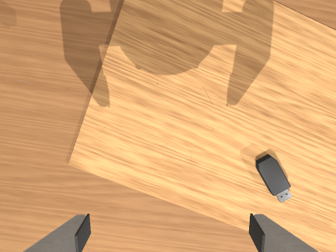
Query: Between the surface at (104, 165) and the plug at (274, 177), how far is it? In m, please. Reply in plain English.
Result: Going straight from the plug at (274, 177) to the surface at (104, 165) covers 0.158 m.
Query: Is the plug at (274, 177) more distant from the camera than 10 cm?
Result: Yes
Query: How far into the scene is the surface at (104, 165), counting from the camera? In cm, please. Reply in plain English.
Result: The surface at (104, 165) appears at a camera distance of 21.9 cm.
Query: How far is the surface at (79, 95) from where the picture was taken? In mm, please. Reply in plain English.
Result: The depth of the surface at (79, 95) is 206 mm.
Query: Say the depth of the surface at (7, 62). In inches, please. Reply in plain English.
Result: The surface at (7, 62) sits 7.8 in from the camera.
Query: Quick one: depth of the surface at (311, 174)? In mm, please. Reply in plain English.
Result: The camera sees the surface at (311, 174) at a depth of 223 mm.
